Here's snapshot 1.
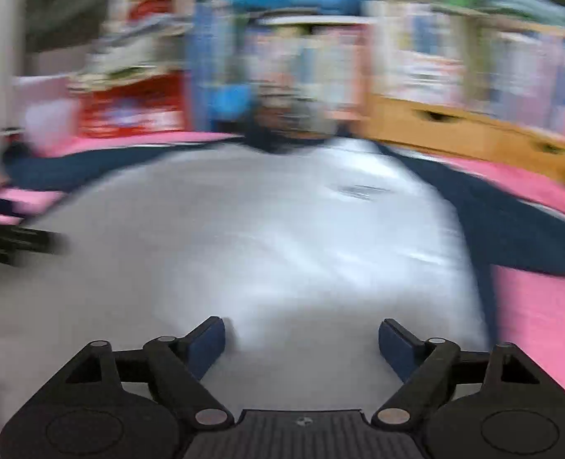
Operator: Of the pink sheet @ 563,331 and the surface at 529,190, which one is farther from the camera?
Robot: surface at 529,190
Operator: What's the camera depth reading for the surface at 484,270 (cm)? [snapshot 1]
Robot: 18.9
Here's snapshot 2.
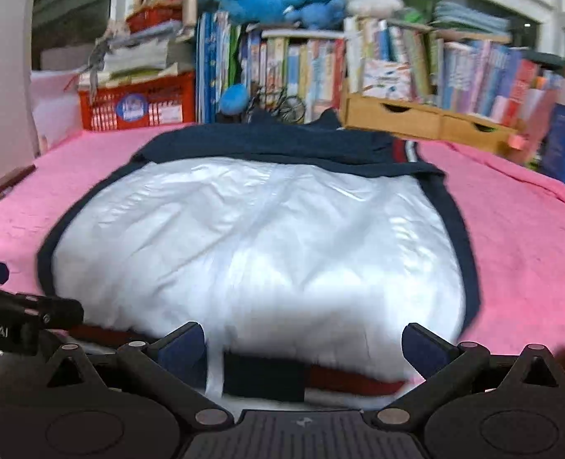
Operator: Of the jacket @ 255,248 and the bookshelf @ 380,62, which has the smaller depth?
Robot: jacket
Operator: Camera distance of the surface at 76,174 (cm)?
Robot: 43.9
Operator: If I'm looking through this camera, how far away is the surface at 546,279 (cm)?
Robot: 22.5
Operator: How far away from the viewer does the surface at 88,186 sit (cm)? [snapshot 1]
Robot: 31.9
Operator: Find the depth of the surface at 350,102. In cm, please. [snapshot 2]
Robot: 66.4
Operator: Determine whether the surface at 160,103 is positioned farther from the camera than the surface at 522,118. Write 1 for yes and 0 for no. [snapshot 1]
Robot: 1
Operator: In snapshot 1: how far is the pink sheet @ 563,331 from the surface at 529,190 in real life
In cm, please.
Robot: 33.7
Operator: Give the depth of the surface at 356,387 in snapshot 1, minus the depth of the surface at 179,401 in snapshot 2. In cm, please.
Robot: 6.2
